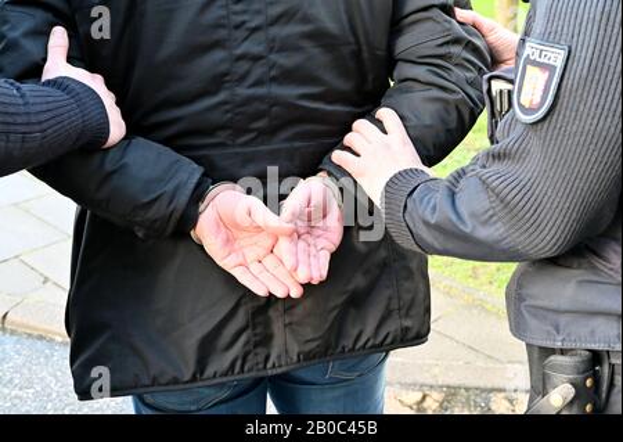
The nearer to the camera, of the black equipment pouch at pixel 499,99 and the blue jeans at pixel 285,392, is the black equipment pouch.
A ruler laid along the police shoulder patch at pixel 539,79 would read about 10cm.
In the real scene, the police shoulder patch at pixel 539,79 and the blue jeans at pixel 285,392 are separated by 82cm, point to point.
